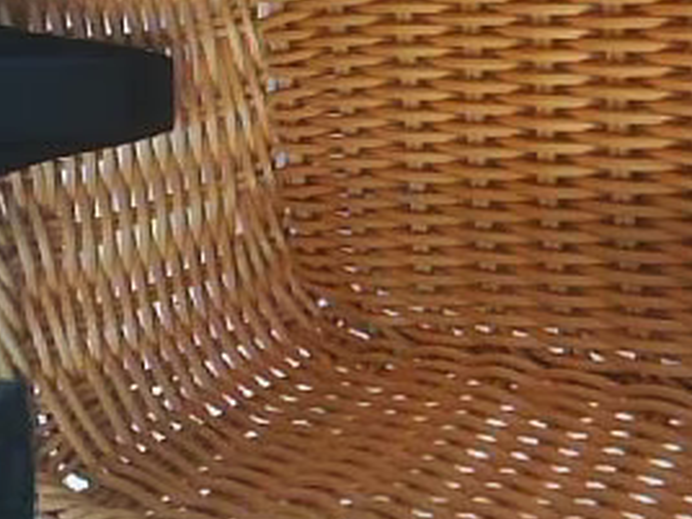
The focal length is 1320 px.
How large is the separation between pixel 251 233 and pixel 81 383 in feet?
0.20

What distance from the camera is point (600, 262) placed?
0.30 m

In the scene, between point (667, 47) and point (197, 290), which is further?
point (197, 290)

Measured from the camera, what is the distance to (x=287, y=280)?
378 millimetres

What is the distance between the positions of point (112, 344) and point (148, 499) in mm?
46

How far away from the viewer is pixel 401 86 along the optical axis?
333mm

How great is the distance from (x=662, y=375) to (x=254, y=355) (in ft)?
0.40

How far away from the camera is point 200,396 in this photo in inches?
14.30

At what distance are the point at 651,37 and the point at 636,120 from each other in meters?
0.02

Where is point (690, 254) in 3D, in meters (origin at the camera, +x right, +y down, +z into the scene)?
(0.075, -0.001, 0.283)

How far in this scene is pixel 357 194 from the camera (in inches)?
13.90

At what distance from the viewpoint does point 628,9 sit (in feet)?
0.93

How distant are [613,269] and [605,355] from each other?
0.068ft

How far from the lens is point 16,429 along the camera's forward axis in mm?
122

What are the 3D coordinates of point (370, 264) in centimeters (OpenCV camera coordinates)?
(0.7, 0.1, 35.6)

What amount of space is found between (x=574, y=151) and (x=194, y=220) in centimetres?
11.7

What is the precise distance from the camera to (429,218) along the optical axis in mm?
336

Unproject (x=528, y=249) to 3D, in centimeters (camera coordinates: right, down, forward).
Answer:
(4.4, -0.2, 31.6)

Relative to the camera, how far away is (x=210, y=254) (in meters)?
0.37

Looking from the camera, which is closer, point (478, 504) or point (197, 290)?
point (478, 504)

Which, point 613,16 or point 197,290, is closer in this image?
point 613,16
